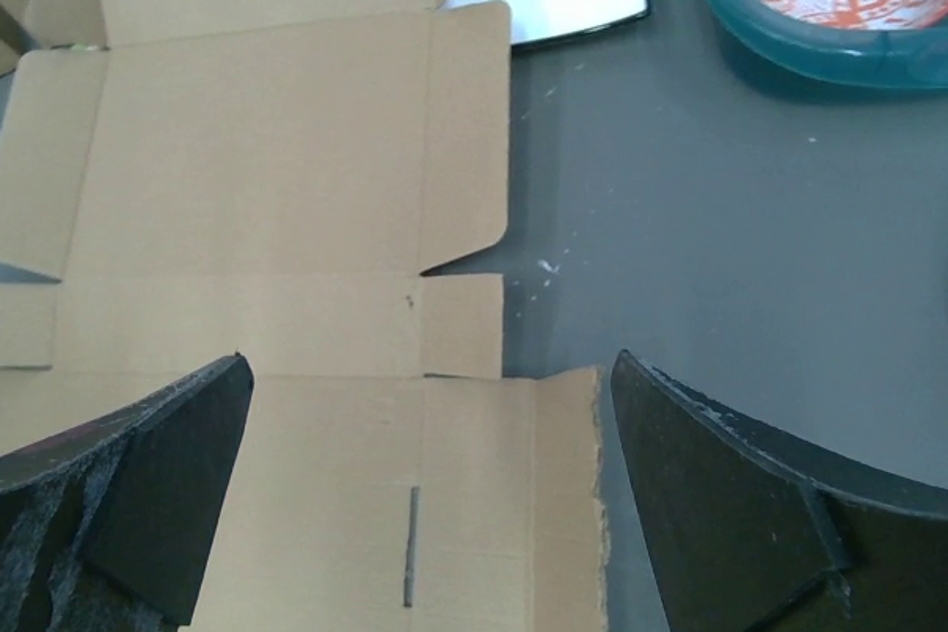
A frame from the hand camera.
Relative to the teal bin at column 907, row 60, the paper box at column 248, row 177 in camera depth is farther.
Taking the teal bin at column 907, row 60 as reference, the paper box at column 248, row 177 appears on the left side in the photo.
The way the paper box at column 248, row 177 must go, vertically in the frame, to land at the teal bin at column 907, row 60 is up.
